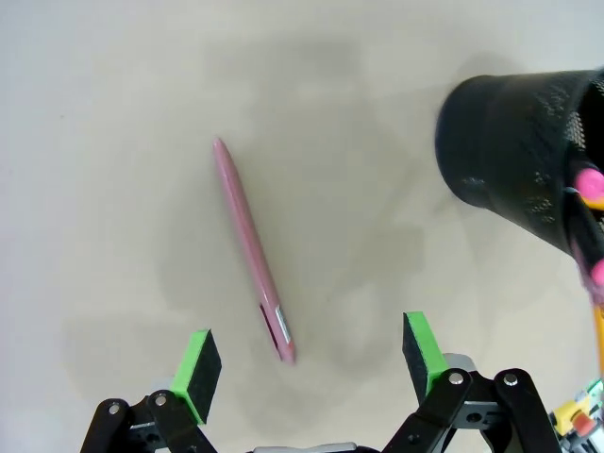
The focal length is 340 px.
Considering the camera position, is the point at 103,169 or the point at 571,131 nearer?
the point at 571,131

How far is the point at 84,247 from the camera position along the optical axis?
18.1 centimetres

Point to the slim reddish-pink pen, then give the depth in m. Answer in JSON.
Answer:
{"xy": [250, 249], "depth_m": 0.186}

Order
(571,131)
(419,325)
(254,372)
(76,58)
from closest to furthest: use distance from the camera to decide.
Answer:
(571,131), (419,325), (76,58), (254,372)

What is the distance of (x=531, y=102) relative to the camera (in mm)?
104

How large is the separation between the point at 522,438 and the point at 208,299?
17.7 centimetres

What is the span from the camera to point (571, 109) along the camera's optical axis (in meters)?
0.08

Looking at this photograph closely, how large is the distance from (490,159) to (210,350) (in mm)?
146

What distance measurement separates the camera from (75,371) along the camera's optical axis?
210 mm

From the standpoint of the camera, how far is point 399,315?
0.698ft

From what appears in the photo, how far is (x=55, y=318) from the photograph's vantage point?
0.19m

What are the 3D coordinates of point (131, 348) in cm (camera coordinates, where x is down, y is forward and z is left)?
(8.0, 20.6, 11.8)

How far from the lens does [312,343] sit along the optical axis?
0.702 feet

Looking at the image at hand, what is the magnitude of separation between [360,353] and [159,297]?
0.14 m

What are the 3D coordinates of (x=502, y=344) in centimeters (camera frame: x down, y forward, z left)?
(9.0, 23.3, -16.0)

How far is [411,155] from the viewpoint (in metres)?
0.18

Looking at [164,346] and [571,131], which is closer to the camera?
[571,131]

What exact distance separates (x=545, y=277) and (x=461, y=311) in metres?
0.08

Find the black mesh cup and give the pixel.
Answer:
(514, 160)
